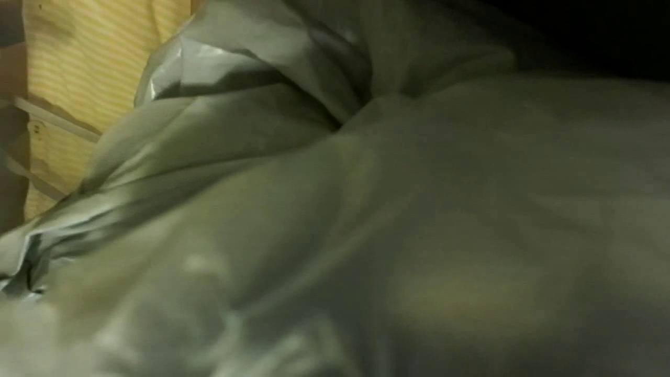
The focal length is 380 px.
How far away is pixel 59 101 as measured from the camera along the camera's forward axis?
1.106ft

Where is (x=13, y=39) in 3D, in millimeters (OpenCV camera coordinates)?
(-259, -121, 307)

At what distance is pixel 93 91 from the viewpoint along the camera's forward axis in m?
0.332

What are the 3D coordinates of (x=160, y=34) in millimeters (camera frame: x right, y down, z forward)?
(-144, -128, 312)

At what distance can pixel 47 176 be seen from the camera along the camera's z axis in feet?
1.211

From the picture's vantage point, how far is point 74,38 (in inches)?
12.37

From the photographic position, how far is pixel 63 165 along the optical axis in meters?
0.363

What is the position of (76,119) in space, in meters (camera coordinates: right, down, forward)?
(-0.234, -0.065, 0.344)

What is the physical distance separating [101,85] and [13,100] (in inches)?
2.92

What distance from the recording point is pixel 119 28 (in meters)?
0.311

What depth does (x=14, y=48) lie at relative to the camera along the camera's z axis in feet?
1.019

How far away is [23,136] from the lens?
13.62 inches

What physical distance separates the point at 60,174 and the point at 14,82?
8.7 centimetres

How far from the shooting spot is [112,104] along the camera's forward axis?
1.100 ft

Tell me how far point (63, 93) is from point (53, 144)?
2.08 inches
